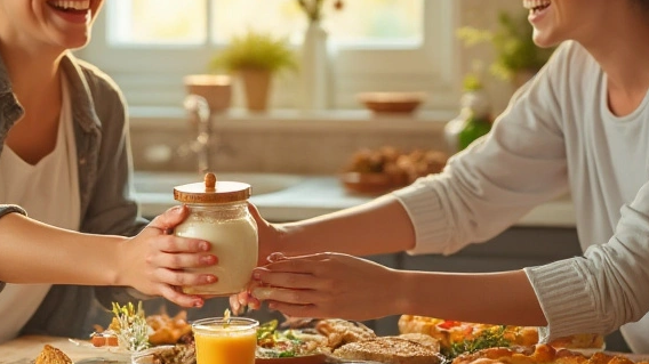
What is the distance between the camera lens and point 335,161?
14.5ft

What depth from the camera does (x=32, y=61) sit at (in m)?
2.57

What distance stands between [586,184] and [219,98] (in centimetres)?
197

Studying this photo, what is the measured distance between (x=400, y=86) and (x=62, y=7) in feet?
7.20

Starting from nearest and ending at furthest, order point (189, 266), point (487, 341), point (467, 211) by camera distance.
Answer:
point (189, 266)
point (487, 341)
point (467, 211)

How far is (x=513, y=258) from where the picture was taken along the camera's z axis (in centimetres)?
358

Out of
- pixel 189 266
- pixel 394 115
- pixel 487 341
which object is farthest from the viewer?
pixel 394 115

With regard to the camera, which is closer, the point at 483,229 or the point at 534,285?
the point at 534,285

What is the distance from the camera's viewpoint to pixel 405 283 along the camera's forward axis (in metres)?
2.14

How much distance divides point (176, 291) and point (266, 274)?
166 millimetres

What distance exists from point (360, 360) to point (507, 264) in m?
1.45

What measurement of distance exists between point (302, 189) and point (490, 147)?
1.34 m

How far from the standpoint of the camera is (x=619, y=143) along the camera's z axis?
2.48 meters

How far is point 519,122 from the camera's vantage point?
2720 millimetres

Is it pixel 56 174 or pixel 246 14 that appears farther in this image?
pixel 246 14

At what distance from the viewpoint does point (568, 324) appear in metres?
2.17

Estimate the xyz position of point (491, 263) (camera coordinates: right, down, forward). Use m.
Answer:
(0.41, 0.20, 3.59)

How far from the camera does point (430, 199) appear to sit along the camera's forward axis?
274cm

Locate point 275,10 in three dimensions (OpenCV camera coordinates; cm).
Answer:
(-16, -55, 468)

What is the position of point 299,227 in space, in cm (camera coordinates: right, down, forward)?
(-4, 8, 257)

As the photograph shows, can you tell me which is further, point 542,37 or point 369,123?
point 369,123

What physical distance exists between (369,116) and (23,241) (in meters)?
2.38

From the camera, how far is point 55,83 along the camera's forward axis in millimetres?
2676
